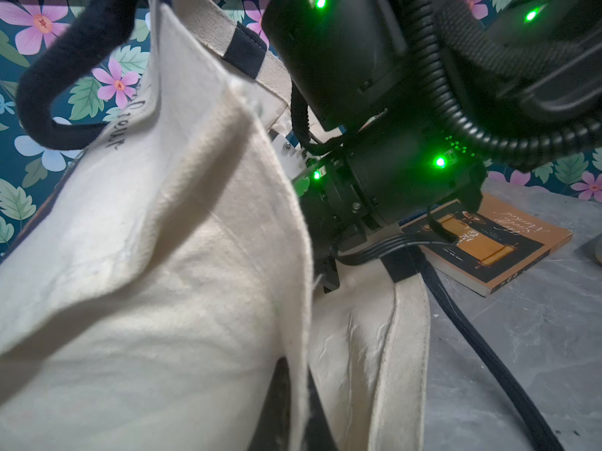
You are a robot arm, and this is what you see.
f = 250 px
From this vantage point, how far off is the point at 248,138 (inches)? Digits only.
2.7
What is the depth value of the point at 453,17 (inches)? Digits only.
3.8
At what distance from the camera does the point at 227,47 appear (inches)? Digits only.
6.5
Work out how much farther the point at 540,275 lies from the camera than the point at 509,363 does. In inches, please. Digits only.
3.8
How far into the scene is the point at 113,161, counting from the camera (inches)? Digits only.
4.4
Along the viewing direction, how far away is the point at 478,317 (inches)? Digits only.
11.3
